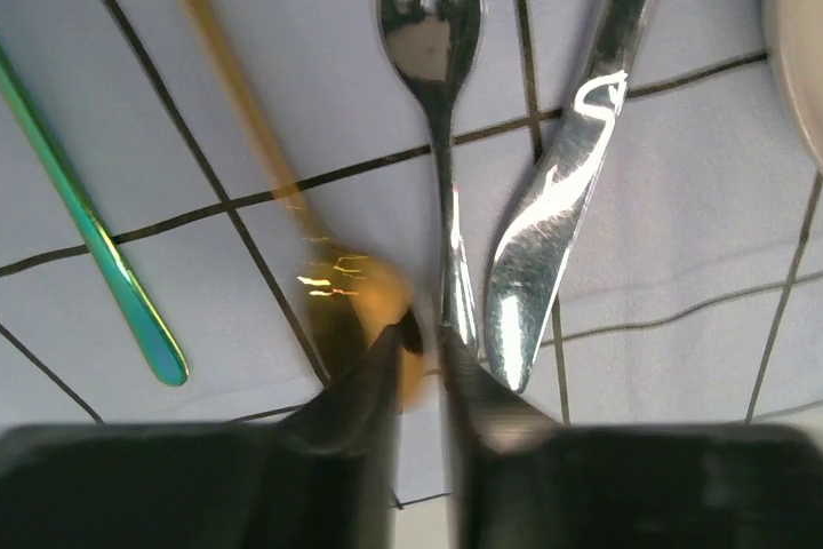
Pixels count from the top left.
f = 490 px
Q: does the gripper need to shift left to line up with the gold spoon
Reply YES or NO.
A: YES.
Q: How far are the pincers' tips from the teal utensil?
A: ~3.9 inches.
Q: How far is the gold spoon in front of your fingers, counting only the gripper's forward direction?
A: ~0.4 inches.
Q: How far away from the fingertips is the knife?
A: ~2.3 inches.
